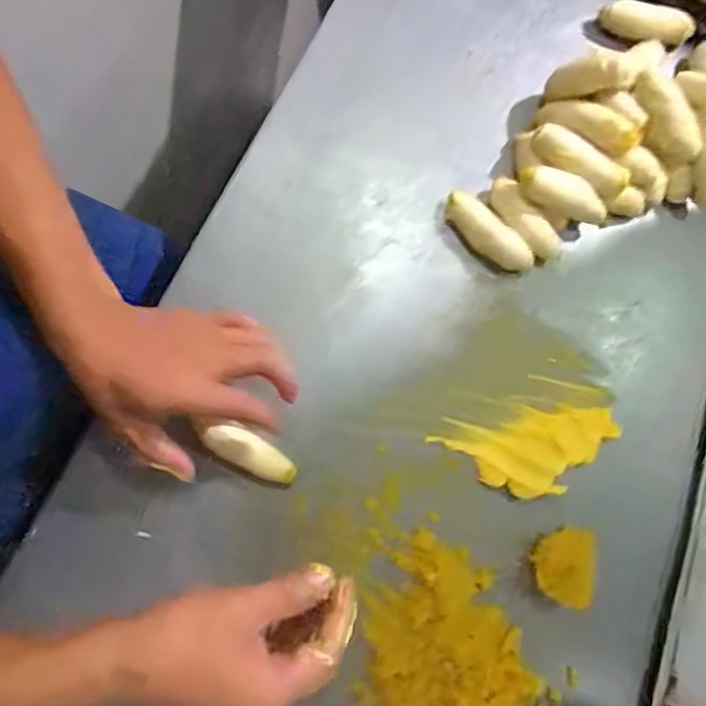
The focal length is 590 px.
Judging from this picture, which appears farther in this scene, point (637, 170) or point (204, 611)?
point (637, 170)

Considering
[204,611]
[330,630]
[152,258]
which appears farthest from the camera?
[152,258]

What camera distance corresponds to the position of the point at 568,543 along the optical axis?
50.7 centimetres

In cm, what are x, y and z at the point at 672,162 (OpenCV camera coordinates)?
(29.7, -17.7, 54.7)

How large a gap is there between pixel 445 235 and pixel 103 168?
504 mm

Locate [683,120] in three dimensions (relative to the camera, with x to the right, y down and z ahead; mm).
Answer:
(287, -202, 512)

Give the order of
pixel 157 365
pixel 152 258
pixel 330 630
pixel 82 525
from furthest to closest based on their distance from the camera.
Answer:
pixel 152 258 > pixel 82 525 > pixel 157 365 > pixel 330 630

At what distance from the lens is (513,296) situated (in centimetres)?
56.1

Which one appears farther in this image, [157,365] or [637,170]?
[637,170]

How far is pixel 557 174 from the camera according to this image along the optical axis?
52.2 centimetres

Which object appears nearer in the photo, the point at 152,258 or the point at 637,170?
the point at 637,170

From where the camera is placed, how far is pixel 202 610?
1.093 ft

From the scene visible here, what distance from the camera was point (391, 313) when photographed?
0.556 metres

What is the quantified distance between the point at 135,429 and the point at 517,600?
0.348m

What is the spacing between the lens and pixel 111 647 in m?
0.313

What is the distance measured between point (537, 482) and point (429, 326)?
0.557 ft

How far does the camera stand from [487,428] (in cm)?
53.5

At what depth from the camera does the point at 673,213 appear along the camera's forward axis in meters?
0.578

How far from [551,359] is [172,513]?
1.221ft

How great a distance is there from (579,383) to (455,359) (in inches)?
4.59

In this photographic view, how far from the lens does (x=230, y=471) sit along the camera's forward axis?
522 mm

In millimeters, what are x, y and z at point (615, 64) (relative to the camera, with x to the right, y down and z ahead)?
(232, -254, 519)

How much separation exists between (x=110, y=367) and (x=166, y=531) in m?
0.177
